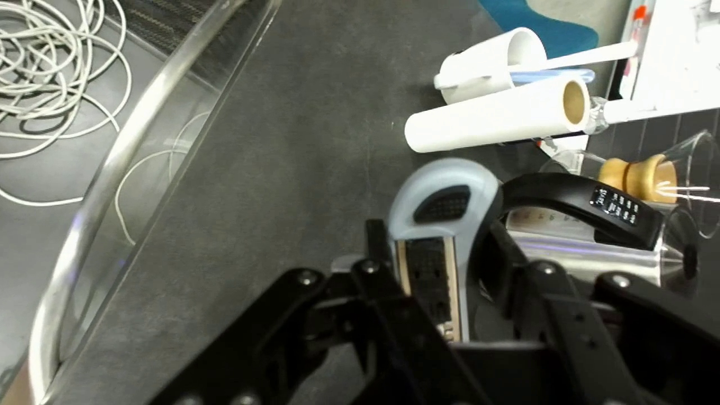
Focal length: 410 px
- distance from camera to the spot at column 417, row 273? A rough figure will do.
- 155 millimeters
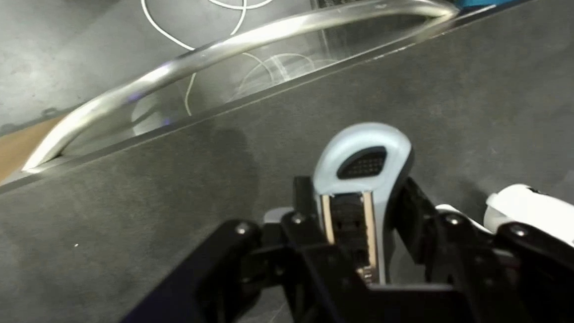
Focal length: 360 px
- distance from camera to the spot at column 132, row 97? A rough figure will do.
- 415 millimeters
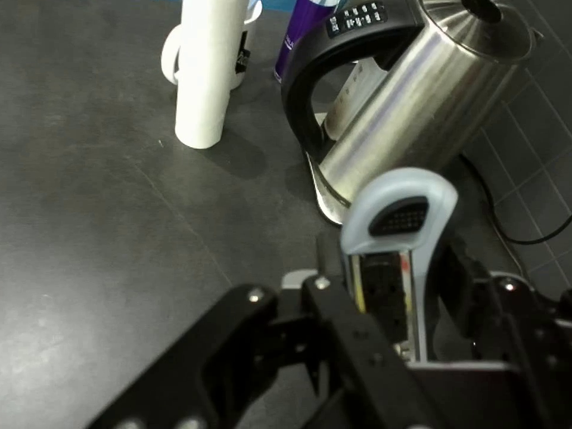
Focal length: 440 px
- distance from camera to the spot at column 410, row 394? A rough figure will do.
- 74 millimeters
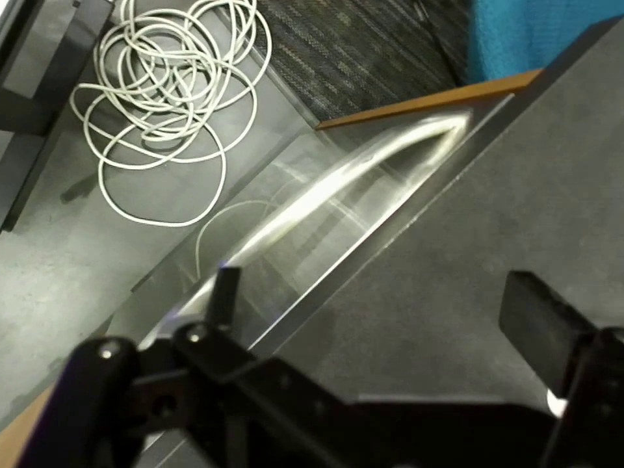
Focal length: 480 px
- distance from camera to the spot at column 257, row 76? A rough figure will do.
- 1125 millimeters
